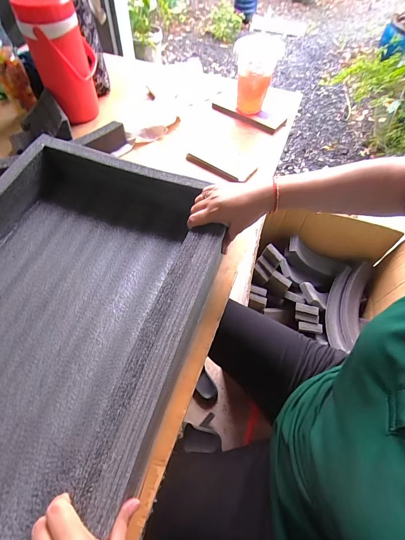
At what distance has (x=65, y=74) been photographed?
63.7cm

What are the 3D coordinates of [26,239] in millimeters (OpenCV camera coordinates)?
(-324, -55, 502)

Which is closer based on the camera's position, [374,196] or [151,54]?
[374,196]

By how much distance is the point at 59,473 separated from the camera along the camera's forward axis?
1.058ft

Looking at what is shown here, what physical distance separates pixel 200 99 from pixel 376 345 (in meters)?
0.836

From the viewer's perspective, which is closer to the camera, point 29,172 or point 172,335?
point 172,335

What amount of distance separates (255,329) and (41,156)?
0.538 metres

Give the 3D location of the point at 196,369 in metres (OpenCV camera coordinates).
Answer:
(-0.011, 0.154, 0.421)

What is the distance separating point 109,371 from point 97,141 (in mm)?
511

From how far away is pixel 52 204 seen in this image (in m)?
0.544

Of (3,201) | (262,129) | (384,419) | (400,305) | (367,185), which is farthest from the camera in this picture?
(262,129)

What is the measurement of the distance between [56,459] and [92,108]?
0.763 meters

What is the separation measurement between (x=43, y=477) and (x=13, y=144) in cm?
68.2

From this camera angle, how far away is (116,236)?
0.515m

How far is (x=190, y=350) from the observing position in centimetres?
43.4

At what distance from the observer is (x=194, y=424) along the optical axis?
3.332 feet

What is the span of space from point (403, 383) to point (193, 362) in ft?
0.912

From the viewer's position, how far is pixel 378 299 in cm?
100.7

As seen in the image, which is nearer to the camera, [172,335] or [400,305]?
[400,305]

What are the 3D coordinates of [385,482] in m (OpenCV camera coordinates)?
(0.123, 0.143, 0.185)

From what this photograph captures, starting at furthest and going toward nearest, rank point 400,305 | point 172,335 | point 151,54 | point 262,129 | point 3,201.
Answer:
point 151,54, point 262,129, point 3,201, point 172,335, point 400,305

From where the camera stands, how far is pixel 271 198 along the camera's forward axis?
416 mm

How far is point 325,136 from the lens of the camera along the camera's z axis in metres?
2.274
